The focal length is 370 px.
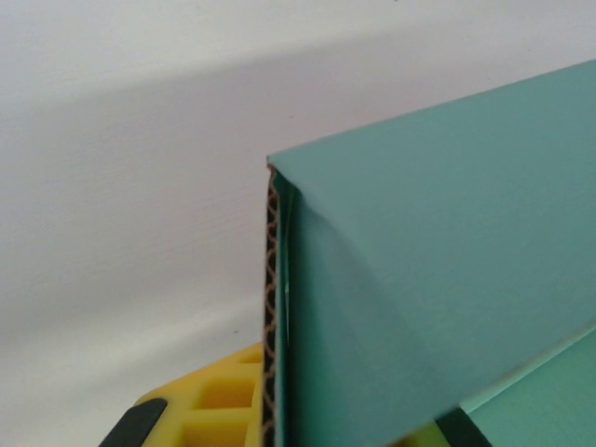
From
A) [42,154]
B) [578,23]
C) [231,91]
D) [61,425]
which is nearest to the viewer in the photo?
[61,425]

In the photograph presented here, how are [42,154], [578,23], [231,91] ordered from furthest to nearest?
1. [578,23]
2. [231,91]
3. [42,154]

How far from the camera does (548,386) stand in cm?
13.7

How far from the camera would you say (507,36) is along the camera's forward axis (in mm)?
337

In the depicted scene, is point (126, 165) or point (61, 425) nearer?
point (61, 425)

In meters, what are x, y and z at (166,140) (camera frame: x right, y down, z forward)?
(-0.085, -0.055, 0.239)

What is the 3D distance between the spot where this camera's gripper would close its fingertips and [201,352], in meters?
0.137

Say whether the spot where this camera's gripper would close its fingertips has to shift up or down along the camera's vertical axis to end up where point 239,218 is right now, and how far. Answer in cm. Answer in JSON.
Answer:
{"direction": "up", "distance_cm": 3.8}

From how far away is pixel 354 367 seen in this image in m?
0.047

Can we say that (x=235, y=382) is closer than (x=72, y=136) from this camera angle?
Yes

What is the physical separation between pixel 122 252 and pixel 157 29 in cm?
16.2

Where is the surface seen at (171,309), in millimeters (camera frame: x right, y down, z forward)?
(-72, 51, 214)

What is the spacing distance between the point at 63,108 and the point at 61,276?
107 mm

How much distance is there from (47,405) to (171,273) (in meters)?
0.091

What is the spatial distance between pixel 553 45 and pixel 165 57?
0.356 metres

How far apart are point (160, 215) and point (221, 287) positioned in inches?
2.29

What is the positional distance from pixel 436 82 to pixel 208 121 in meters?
0.192

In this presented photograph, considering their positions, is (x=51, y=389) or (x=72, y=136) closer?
(x=51, y=389)

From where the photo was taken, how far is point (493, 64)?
324 millimetres

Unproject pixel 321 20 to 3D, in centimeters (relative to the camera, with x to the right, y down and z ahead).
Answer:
(2.2, -16.5, 29.4)

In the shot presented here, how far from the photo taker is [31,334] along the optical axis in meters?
0.195

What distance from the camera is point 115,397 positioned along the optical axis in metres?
0.196

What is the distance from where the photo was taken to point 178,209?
230 millimetres

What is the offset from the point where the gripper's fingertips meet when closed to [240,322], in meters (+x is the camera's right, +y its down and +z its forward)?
(-0.035, 0.025, 0.128)

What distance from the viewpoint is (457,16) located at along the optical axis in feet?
1.081

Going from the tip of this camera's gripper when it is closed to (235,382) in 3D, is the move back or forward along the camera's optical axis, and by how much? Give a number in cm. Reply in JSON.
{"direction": "back", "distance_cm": 2.2}

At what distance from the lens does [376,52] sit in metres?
0.298
